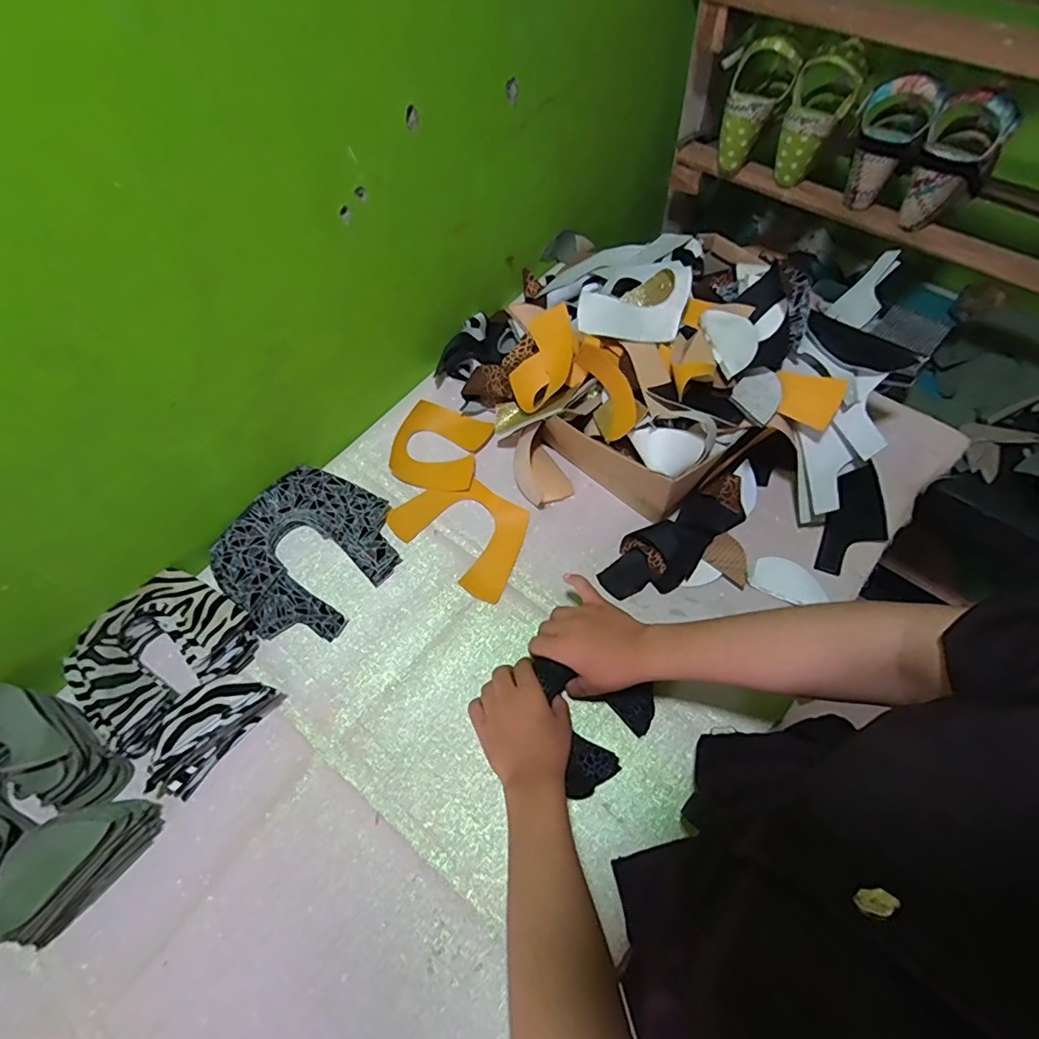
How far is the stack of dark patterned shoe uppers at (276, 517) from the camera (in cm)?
63.5
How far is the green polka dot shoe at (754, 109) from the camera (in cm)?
72.9
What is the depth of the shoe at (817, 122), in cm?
69.9
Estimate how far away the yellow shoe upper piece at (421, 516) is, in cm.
65.5
